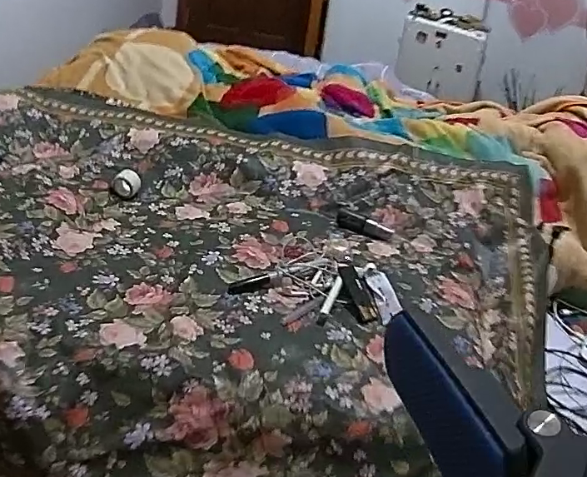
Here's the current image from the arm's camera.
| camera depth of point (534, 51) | 217.7 cm |
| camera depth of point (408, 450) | 44.6 cm |
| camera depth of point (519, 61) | 221.4 cm |
